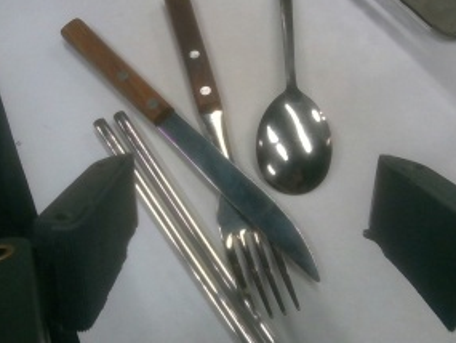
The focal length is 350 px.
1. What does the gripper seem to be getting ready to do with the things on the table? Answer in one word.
Grasping
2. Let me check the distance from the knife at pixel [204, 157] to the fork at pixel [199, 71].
~5.2 cm
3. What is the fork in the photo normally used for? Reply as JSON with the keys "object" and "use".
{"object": "fork", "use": "picking up and eating food"}
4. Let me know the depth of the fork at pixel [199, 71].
~19.4 cm
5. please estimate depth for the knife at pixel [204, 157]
~17.6 cm
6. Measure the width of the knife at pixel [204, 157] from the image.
~1.3 cm
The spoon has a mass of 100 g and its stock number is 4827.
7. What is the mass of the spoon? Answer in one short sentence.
The spoon has a mass of 100 g.
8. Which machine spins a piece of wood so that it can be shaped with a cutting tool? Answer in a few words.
A wood lathe
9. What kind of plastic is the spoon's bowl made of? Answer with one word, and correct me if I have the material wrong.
Metal
